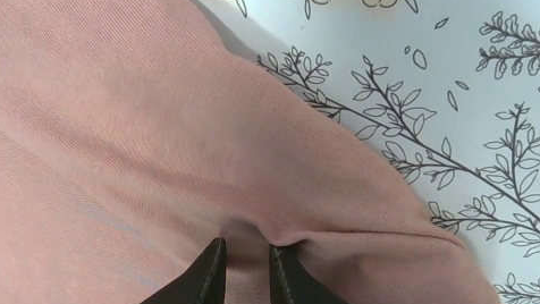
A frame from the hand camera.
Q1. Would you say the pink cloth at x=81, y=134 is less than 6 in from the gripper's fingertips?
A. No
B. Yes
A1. B

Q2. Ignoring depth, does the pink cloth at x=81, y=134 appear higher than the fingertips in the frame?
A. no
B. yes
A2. B

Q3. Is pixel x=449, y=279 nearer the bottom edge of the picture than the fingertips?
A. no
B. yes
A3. B

